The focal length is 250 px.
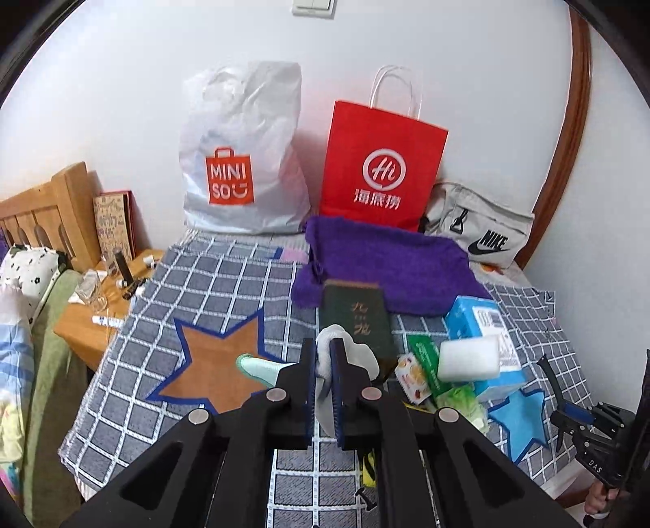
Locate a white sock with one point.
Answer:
[349, 353]

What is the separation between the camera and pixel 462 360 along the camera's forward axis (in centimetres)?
25.5

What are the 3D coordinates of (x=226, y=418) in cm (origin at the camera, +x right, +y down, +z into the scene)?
(-3.1, 4.5, 7.0)

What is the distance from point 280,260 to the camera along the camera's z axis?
1.430 ft

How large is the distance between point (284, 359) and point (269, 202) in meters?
0.27

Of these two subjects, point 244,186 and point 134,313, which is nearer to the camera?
point 134,313

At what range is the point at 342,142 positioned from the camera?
0.41m

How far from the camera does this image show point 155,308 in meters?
0.31

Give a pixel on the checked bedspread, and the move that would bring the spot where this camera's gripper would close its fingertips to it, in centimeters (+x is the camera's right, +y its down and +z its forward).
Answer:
(211,293), offset (-16.7, -1.9, 22.7)

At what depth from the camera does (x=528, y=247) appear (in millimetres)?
647

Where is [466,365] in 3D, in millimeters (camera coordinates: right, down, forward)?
(174, 99, 251)

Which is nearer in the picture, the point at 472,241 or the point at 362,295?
the point at 362,295

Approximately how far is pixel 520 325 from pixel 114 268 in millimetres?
1040

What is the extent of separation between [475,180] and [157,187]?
0.89 m

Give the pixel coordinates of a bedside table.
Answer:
(89,317)

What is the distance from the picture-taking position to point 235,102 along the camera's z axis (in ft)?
0.94

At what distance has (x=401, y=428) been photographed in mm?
62

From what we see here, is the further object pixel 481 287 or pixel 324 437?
pixel 481 287

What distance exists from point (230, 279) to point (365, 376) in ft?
1.10

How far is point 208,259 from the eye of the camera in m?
0.40

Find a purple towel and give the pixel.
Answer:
(386, 264)
